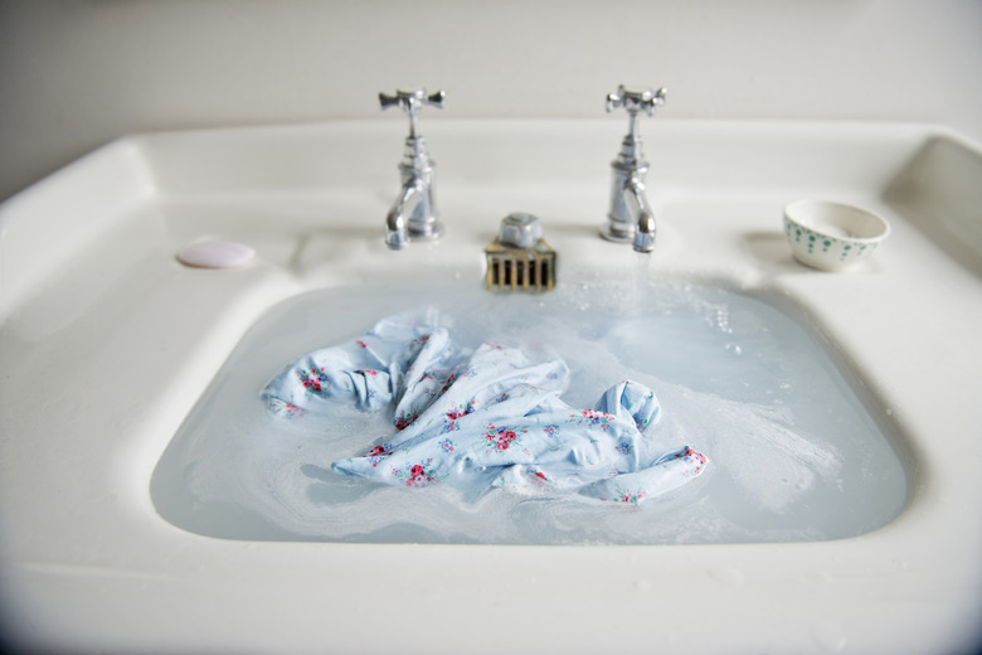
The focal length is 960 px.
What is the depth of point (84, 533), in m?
0.55
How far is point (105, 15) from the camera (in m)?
0.90
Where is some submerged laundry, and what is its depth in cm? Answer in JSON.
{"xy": [481, 418], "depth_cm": 64.0}
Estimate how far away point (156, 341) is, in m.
0.71
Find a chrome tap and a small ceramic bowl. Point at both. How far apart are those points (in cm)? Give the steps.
Chrome tap: at (631, 175), depth ≈ 81.6 cm
Small ceramic bowl: at (832, 233), depth ≈ 82.7 cm
Gap across the image ≈ 18.1 cm
Depth gap = 82.7 - 81.6 = 1.1 cm
Straight-line distance = √(gap across the image² + depth gap²) = √(18.1² + 1.1²) = 18.1 cm
